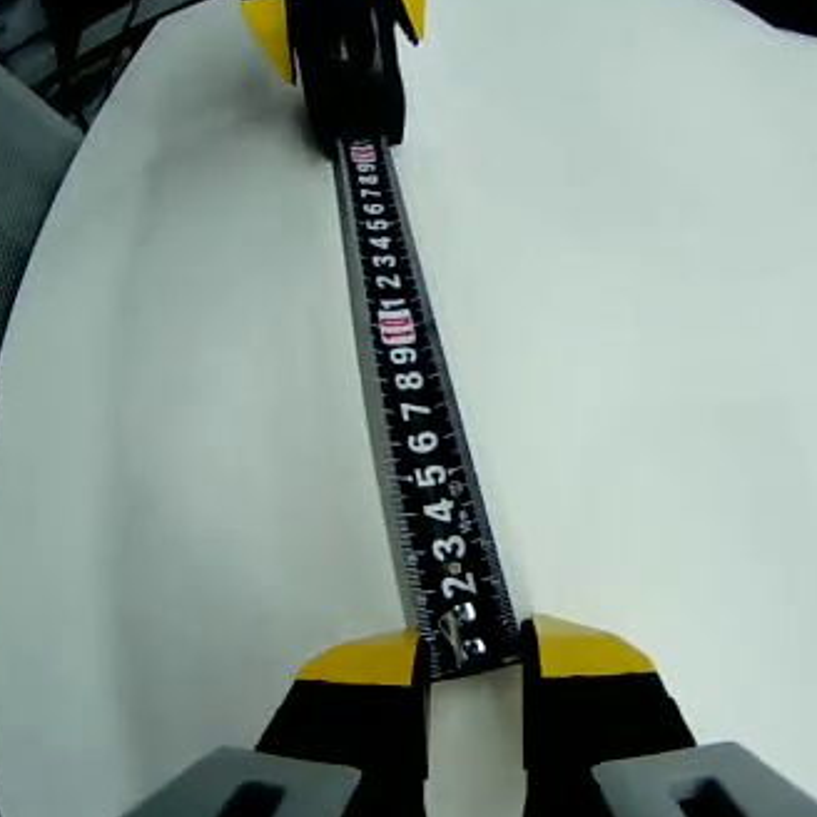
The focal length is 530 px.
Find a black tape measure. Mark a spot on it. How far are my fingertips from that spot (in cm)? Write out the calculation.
Where the fingertips would meet: at (477, 623), depth ≈ 12.5 cm
Black tape measure: at (444, 546), depth ≈ 12.5 cm
Ahead = object depth - fingertip depth = 12.5 - 12.5 = 0.0 cm
Right of the fingertips ≈ -0.8 cm
Down from the fingertips ≈ -2.1 cm
Distance = √(ahead² + right² + down²) = √(0.0² + (-0.8)² + (-2.1)²) = 2.2 cm
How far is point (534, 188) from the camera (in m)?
0.210
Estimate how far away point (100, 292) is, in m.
0.198
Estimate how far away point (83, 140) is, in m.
0.285
